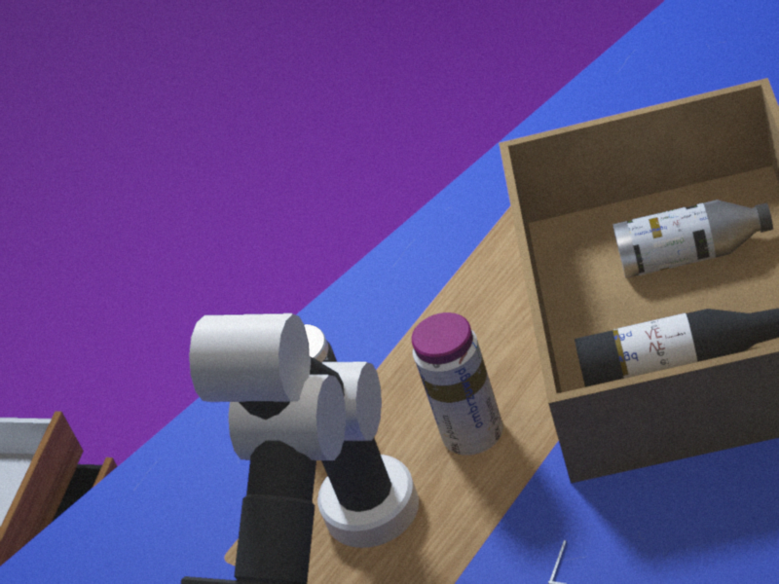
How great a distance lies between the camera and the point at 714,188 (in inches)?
80.70

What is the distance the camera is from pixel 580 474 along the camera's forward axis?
5.880ft

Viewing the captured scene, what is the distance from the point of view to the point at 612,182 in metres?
2.052

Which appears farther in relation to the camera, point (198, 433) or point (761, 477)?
point (198, 433)

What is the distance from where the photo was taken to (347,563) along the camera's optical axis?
1798mm

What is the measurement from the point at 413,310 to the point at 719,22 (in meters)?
0.573

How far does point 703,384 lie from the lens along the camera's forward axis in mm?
1719

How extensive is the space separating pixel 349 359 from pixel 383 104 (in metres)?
1.897

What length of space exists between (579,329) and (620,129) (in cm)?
23.1

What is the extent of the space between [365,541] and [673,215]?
487mm

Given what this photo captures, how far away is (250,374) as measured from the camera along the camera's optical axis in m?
1.510

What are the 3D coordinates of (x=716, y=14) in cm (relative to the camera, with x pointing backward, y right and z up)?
(-228.2, 40.9, 34.8)

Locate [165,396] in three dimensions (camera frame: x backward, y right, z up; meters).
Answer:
(-3.367, -0.414, -0.193)

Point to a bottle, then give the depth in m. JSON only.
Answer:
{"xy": [687, 236], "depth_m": 1.933}

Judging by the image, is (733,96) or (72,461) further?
(72,461)

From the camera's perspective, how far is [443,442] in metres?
1.866

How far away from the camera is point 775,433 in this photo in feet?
5.816
